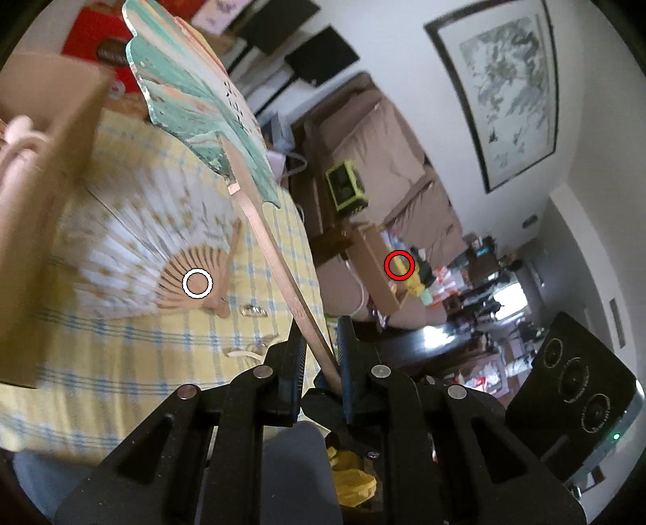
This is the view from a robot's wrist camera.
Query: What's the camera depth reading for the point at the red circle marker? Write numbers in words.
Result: Forty-six inches.
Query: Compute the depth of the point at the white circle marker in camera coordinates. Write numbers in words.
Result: Ten inches.
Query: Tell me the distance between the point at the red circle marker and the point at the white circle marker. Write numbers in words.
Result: Forty-two inches.
